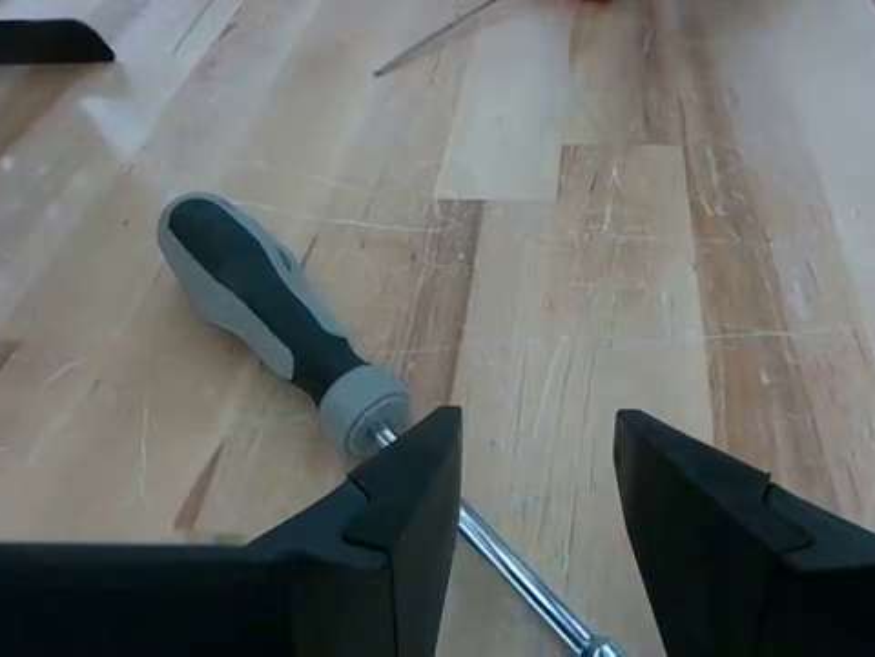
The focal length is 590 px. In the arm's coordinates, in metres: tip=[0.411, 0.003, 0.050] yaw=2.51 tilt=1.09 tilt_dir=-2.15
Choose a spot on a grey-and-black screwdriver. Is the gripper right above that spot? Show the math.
Grey-and-black screwdriver: at (272, 329)
Spot straight below the gripper: (547, 533)
Offset right in the image ≈ -0.068 m
Offset up in the image ≈ 0.046 m
Image right, in the arm's axes = (cos(yaw), sin(yaw)) = (cos(2.51), sin(2.51)) = (-0.807, 0.590)
Image up, in the arm's axes = (-sin(yaw), cos(yaw)) = (-0.590, -0.807)
Move = offset right × image right + offset up × image up = -0.068 × (-0.807, 0.590) + 0.046 × (-0.590, -0.807) = (0.028, -0.077) m
Target = tip + move = (0.411, 0.003) + (0.028, -0.077) = (0.439, -0.074) m
Length of the move = √(0.028² + (-0.077)²) = 0.082 m
Lined up (within 0.02 m)? 0.082 ≥ 0.02, so no
